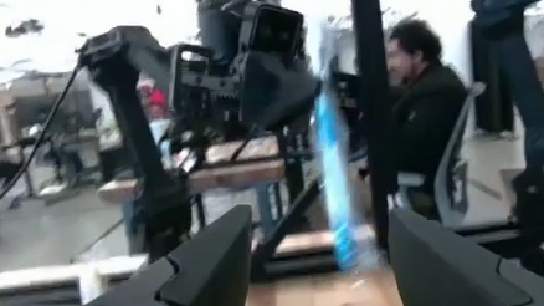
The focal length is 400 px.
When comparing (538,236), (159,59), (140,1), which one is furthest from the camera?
(140,1)

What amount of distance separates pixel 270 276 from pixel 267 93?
40.1 cm

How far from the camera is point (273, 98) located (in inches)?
12.57

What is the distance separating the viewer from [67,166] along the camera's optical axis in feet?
16.596

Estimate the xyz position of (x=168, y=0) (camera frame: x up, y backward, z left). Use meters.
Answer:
(1.691, -4.538, 1.147)

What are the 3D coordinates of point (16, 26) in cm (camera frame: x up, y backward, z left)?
(136.2, -445.9, 275.3)

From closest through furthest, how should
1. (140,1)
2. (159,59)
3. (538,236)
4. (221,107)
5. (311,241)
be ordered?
1. (221,107)
2. (159,59)
3. (538,236)
4. (311,241)
5. (140,1)

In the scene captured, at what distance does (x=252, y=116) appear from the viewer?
0.325 m

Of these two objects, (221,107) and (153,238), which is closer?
(221,107)

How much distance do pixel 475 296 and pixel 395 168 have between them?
55.6cm

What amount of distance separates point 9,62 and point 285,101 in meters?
5.151

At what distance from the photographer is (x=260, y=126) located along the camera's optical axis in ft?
1.064

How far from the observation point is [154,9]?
15.059 feet

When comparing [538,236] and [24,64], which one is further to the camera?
[24,64]

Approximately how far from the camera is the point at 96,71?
0.611 metres

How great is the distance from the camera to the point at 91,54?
0.607 m

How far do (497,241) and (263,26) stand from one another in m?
0.510

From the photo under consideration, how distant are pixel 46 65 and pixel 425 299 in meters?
5.315

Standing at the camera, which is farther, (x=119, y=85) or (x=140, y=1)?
(x=140, y=1)

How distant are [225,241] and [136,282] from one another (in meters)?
0.021

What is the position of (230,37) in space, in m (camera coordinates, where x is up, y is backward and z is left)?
(0.113, -0.401, 0.041)

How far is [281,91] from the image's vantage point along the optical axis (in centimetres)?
31.0

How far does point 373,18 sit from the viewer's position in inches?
21.81
